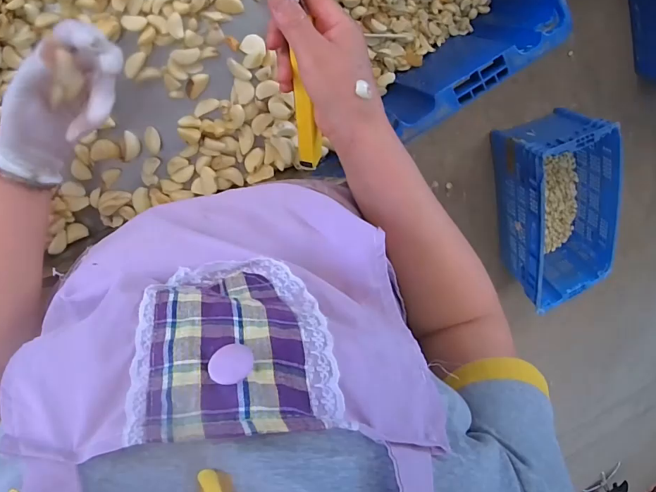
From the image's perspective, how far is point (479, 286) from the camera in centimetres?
35.5

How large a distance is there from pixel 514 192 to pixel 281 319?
1.297 metres

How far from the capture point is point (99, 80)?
26.6 cm

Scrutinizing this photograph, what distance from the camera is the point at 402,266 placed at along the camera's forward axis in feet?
1.168

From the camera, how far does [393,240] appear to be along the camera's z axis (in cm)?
35.3

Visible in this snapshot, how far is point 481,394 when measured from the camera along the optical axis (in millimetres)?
271

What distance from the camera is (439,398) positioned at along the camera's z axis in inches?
8.23

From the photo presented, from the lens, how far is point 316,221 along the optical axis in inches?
11.21

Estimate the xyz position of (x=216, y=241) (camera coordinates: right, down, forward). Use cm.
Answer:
(-7.1, -0.3, 27.1)

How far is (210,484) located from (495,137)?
1343 mm

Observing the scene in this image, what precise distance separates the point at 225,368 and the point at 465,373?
0.631ft

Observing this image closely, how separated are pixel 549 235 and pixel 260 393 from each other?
157.1 cm

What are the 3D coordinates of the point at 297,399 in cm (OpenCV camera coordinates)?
(-1.0, 6.3, 17.2)

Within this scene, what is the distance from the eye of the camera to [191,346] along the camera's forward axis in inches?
7.04

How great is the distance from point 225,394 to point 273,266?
10.1cm

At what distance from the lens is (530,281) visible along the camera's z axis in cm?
133.1

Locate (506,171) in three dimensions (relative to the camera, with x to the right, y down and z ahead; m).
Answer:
(0.594, -0.228, 1.322)

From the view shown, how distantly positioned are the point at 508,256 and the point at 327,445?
1483 mm

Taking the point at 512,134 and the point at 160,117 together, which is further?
the point at 512,134
